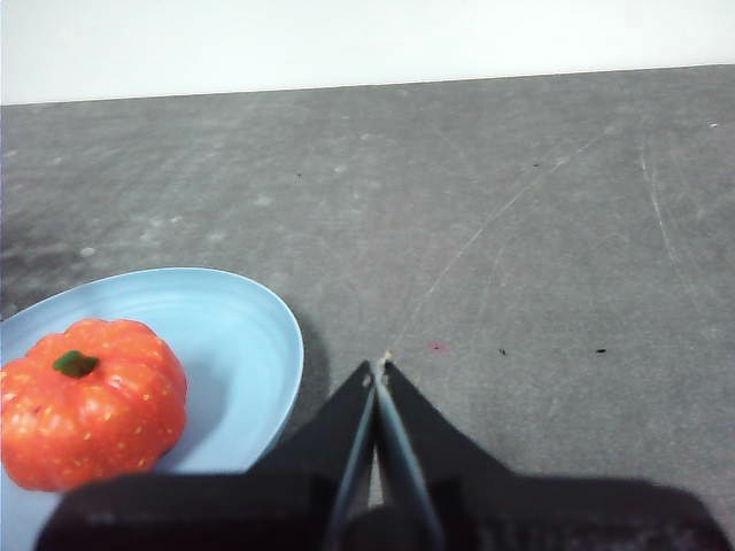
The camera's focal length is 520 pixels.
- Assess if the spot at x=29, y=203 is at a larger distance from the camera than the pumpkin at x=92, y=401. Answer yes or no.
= Yes.
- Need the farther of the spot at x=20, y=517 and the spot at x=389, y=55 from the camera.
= spot at x=389, y=55
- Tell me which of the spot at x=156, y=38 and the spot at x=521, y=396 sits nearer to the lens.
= spot at x=521, y=396
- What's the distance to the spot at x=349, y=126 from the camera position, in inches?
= 23.8
